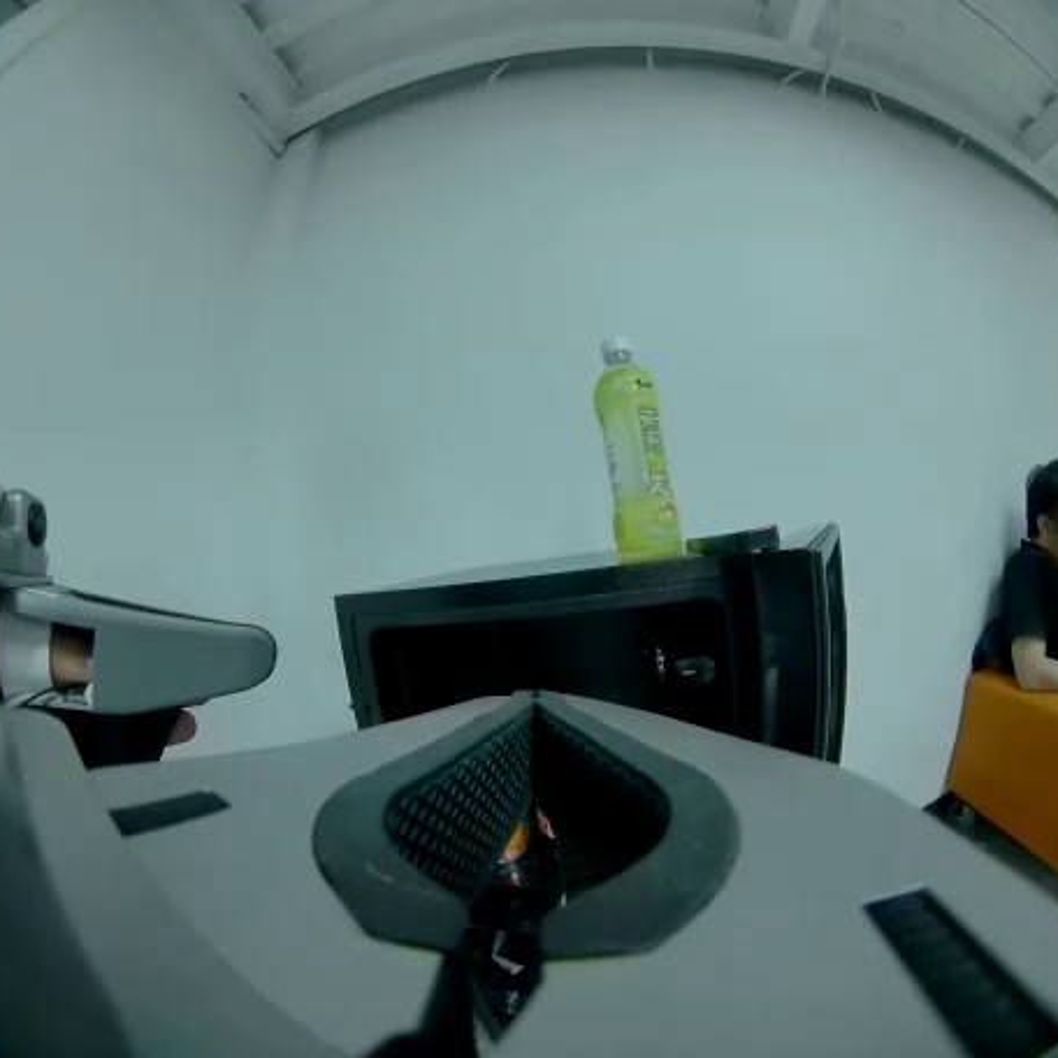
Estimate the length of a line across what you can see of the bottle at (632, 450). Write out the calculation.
True span ~ 5.2 cm
Endpoints: (606, 455), (663, 445)
Span in pixels = sqrt((663 - 606)**2 + (455 - 445)**2) = 58 px
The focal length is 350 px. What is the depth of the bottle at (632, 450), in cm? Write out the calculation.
Distance = focal length * true span / span in pixels = 350 * 5.2 / 58 = 31.4 cm
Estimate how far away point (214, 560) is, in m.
0.674
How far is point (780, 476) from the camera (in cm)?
61.4
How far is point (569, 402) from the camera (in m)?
0.669
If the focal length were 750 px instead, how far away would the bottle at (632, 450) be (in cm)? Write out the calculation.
Distance = focal length * true span / span in pixels = 750 * 5.2 / 58 = 67.2 cm
